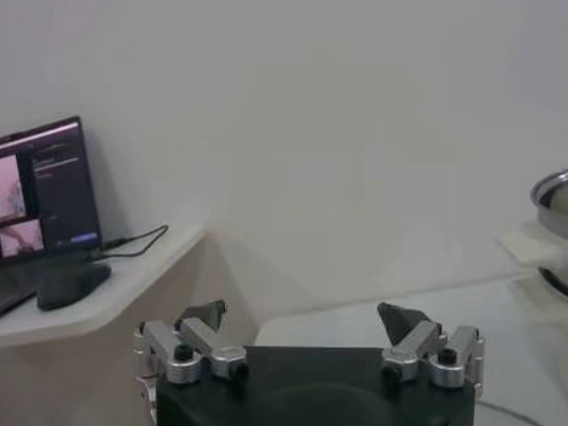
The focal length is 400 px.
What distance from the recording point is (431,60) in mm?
626

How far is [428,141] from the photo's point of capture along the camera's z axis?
0.65 metres

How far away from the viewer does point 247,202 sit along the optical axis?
0.74 meters

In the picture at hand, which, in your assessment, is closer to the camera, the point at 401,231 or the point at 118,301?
the point at 118,301

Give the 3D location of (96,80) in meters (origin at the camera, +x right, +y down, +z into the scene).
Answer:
(-0.346, -0.244, 0.739)

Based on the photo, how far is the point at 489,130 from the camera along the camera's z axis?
2.072 ft

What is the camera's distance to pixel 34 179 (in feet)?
2.48

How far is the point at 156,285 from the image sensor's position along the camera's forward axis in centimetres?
80.9

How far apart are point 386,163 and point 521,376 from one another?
1.190ft

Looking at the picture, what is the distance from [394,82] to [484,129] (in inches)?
6.40

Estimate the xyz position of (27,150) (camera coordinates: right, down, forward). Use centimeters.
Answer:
(-48.5, -11.8, 75.6)

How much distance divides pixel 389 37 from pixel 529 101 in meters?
0.24

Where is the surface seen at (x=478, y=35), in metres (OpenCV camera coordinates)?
(0.300, -0.272, 0.606)

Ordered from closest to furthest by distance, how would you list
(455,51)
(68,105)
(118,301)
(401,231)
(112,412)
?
(118,301)
(455,51)
(401,231)
(68,105)
(112,412)

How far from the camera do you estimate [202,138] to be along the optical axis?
28.53 inches

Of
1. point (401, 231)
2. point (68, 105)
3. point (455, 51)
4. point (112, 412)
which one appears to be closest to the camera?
point (455, 51)

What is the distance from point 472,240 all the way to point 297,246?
30.2cm

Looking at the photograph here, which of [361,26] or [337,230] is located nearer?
[361,26]

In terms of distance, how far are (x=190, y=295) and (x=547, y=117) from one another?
0.70 meters

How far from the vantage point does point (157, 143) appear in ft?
2.44

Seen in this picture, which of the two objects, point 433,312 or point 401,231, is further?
point 401,231

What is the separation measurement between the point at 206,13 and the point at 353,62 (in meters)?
0.26

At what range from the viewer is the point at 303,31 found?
65.2 centimetres
